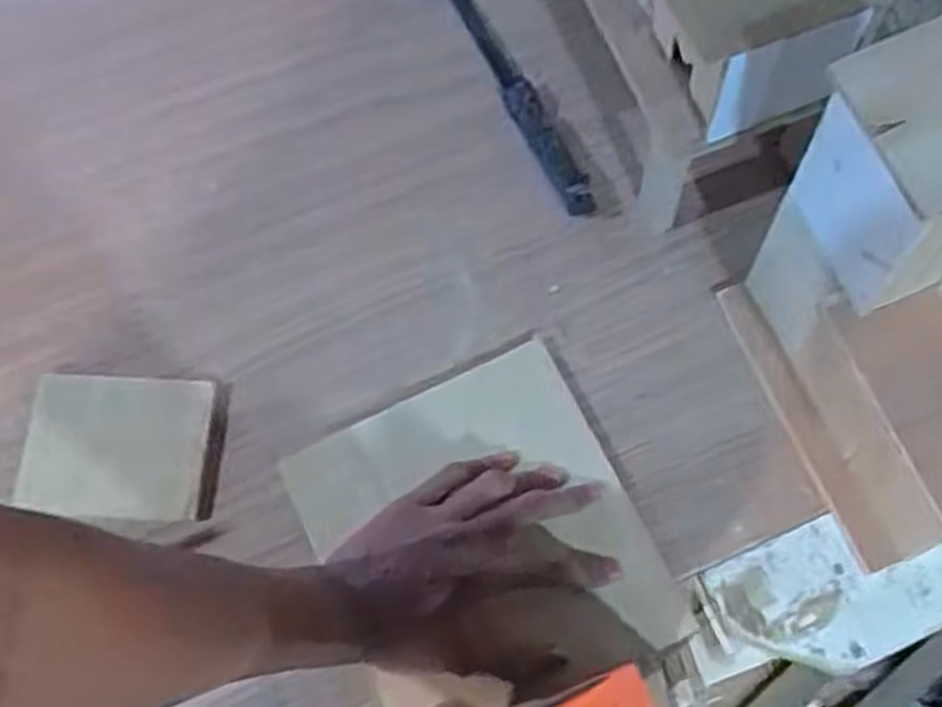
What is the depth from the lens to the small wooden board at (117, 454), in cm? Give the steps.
Opposite edges: (20, 461), (220, 461)
Real size across the line of sight: about 12.1 cm
Apparent size = 220 - 20 = 200 px
Focal length: about 970 px
Distance = focal length * real size / apparent size = 970 * 12.1 / 200 = 58.7 cm
